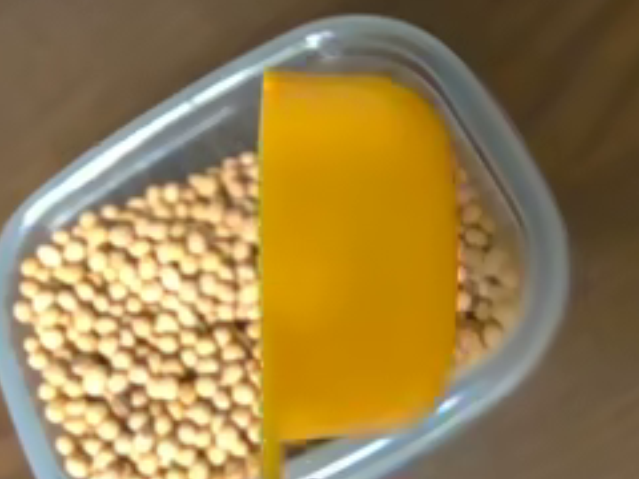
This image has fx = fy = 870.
In this image, the depth of the spot at pixel x=30, y=158 is roughly 34.9 cm.
In terms of distance to the camera, between the spot at pixel x=35, y=155 and the spot at pixel x=464, y=443 the larger belongs to the spot at pixel x=35, y=155.
Seen from the camera, the spot at pixel x=49, y=171 lies at a depth of 34.6 cm.
The camera's distance to the spot at pixel x=472, y=81 comes out to 23.3 cm.
From the viewpoint of this photo, the spot at pixel x=475, y=137 is 23.1 cm away.
The depth of the spot at pixel x=190, y=110 is 25.1 cm.
